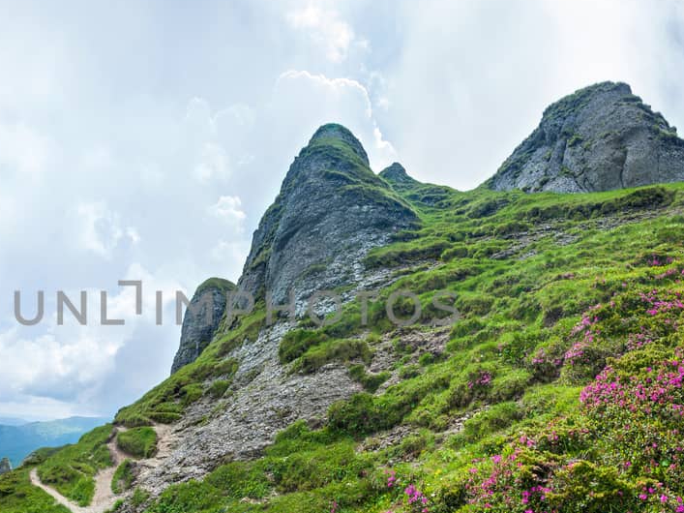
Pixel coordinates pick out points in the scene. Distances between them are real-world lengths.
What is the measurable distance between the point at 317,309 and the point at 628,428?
1963 inches

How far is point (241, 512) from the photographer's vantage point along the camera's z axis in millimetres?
23757

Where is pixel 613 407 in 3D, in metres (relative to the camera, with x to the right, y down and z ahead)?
(8.63, 5.27, 19.08)

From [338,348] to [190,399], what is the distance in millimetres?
25186

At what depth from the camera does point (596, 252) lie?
47.5 metres

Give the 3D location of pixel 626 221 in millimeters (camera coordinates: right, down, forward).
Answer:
(27116, -2864, 59807)

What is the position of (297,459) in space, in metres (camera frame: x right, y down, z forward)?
(-2.87, 11.51, 27.49)

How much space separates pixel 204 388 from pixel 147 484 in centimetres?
2640

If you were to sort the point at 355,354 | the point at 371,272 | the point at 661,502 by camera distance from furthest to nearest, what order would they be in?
1. the point at 371,272
2. the point at 355,354
3. the point at 661,502

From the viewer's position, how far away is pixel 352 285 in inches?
2765

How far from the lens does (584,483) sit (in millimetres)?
15085

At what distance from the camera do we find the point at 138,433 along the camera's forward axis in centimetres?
4943

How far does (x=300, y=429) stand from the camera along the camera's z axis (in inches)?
1255

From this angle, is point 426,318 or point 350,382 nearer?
point 350,382

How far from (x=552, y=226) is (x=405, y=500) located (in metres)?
54.5

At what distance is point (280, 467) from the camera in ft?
90.5

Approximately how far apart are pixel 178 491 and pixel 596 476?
23.7m

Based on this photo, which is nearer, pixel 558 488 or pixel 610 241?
pixel 558 488

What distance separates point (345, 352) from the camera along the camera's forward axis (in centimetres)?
4309

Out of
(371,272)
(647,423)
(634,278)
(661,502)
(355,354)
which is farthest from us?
(371,272)

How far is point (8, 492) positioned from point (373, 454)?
31.7 m

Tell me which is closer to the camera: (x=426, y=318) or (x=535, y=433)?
(x=535, y=433)

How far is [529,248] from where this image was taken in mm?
60005
